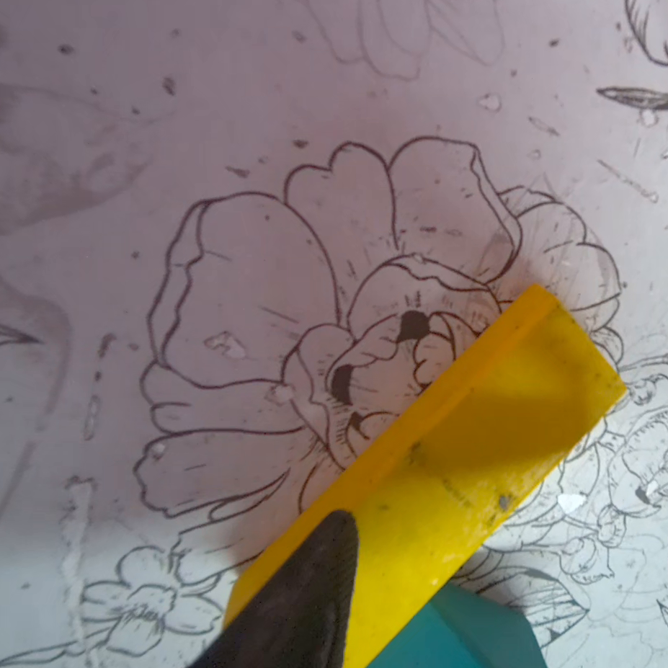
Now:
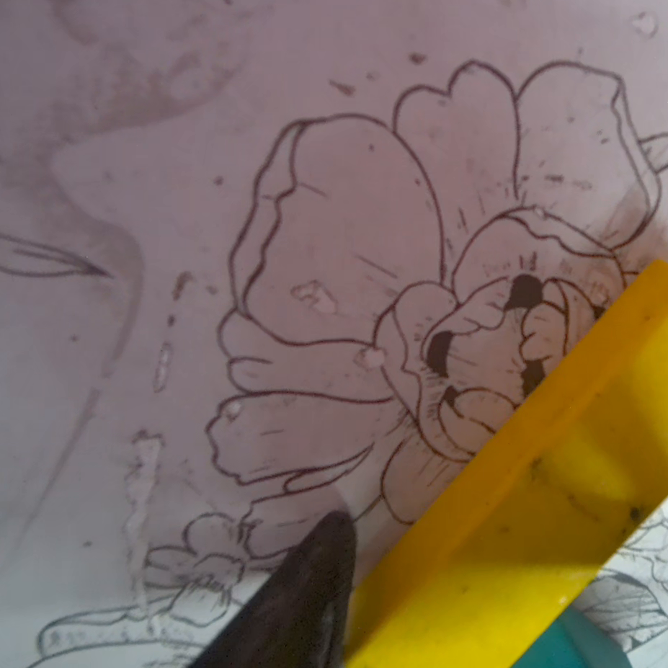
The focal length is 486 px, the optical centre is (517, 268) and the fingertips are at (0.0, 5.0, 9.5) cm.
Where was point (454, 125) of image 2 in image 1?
[337, 194]
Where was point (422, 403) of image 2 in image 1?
[331, 430]
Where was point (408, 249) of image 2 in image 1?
[306, 298]
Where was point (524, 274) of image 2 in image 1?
[411, 311]
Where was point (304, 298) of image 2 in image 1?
[216, 347]
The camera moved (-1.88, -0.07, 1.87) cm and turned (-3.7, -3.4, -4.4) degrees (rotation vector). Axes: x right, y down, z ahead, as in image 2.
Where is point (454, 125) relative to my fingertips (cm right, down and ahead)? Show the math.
Match in image 1: (337, 194)
Lens distortion: small
With the camera's turn undone = (337, 194) rotated by (3.7, 3.4, 4.4) degrees = (374, 151)
Shift in x = 374 - 454 = -80 px
Pixels from centre = 374 - 517 = -143 px
Depth = (focal length × move right - pixels from centre × move ahead) / shift = (486 × (-1.88) - (-143) × 1.87) / (-80) = (-913.68 - (-267.41)) / (-80) = -646.27 / (-80) = 8.1 cm
Right of the camera ≈ -1.0 cm
Down from the camera ≈ -2.2 cm
Offset = (right, down, depth) - fingertips = (-1.0, -2.2, 8.1) - (0.0, 5.0, 9.5) = (-1.0, -7.2, -1.4) cm
Would the fingertips close on that exact spot? no
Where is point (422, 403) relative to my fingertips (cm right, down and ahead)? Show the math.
Match in image 1: (331, 430)
Lens distortion: small
With the camera's turn undone = (331, 430) rotated by (3.7, 3.4, 4.4) degrees = (356, 380)
Shift in x = 356 - 422 = -66 px
Pixels from centre = 356 - 517 = -161 px
Depth = (focal length × move right - pixels from centre × move ahead) / shift = (486 × (-1.88) - (-161) × 1.87) / (-66) = (-913.68 - (-301.07)) / (-66) = -612.61 / (-66) = 9.3 cm
Right of the camera ≈ -1.8 cm
Down from the camera ≈ 2.4 cm
Offset = (right, down, depth) - fingertips = (-1.8, 2.4, 9.3) - (0.0, 5.0, 9.5) = (-1.8, -2.6, -0.2) cm
Would the fingertips close on that exact spot? no
